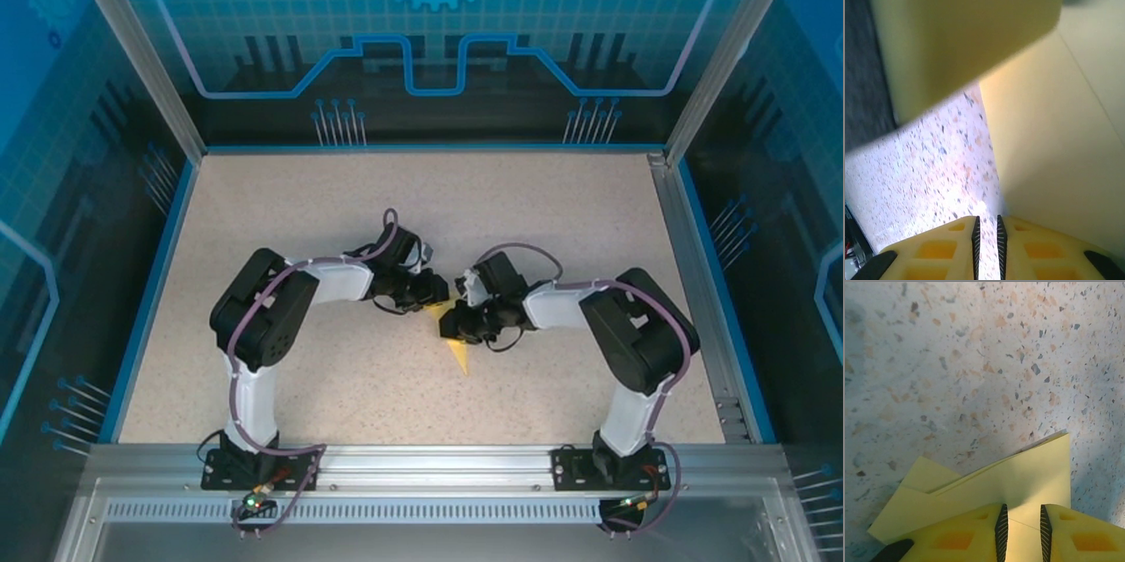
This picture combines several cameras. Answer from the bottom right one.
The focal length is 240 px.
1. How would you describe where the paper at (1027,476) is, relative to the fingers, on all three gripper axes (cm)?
0.1 to the right, then 1.0 up, then 1.1 forward
